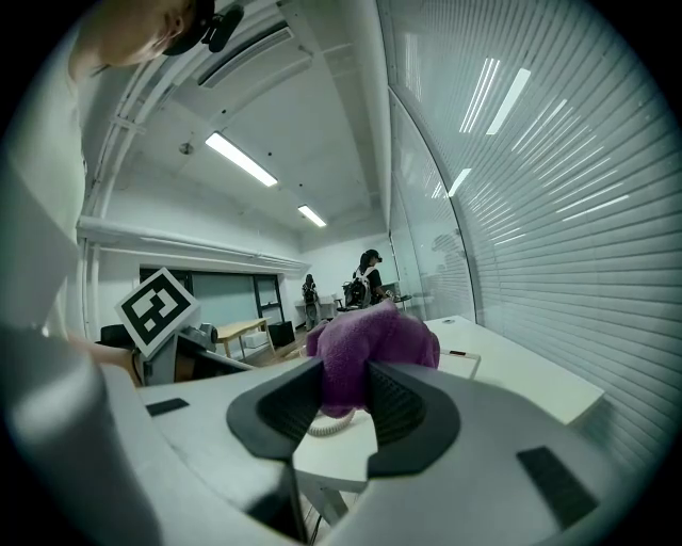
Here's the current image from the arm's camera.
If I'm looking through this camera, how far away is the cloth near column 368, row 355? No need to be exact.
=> 0.1 m
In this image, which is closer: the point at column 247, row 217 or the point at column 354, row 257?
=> the point at column 247, row 217
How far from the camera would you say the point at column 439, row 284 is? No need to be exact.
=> 1.1 m
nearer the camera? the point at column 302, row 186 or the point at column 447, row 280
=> the point at column 447, row 280
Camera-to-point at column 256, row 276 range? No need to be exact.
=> 3.8 m
